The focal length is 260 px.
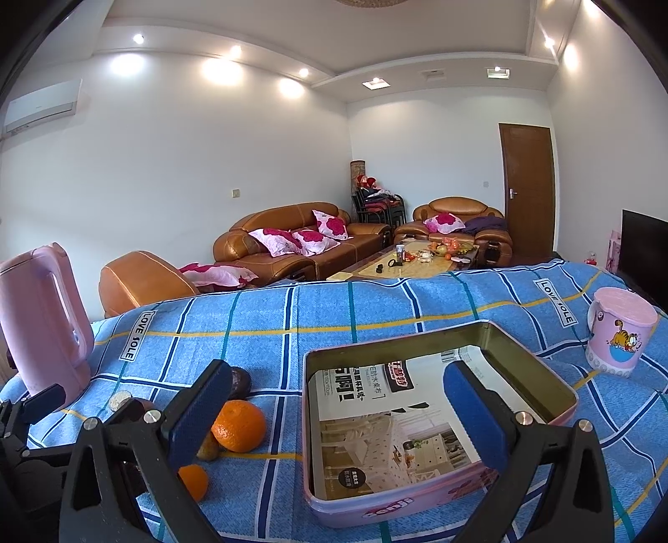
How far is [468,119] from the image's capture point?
3013 mm

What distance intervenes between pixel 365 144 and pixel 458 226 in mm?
2268

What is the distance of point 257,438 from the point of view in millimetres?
171

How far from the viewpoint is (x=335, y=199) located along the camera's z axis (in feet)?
12.793

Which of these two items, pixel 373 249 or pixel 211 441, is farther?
pixel 373 249

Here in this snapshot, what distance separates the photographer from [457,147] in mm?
3276

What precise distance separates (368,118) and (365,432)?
4808 mm

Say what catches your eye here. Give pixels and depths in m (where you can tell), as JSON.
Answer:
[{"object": "orange", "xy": [239, 425], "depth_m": 0.167}, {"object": "open pink tin", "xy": [421, 506]}, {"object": "pink cartoon mug", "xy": [620, 336]}]

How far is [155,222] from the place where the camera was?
177.6 centimetres

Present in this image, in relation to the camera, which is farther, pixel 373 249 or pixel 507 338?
pixel 373 249

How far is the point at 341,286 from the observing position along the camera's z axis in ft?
1.111

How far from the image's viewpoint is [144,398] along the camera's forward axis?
21.3 cm

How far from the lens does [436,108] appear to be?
3.200 meters

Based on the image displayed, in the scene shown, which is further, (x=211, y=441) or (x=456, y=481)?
(x=211, y=441)

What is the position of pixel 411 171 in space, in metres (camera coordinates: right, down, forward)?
(1.220, -1.909, 3.782)

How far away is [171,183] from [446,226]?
3114 millimetres

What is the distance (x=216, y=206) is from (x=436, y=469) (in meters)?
2.662

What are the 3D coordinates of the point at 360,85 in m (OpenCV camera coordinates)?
(0.376, -3.234, 3.172)
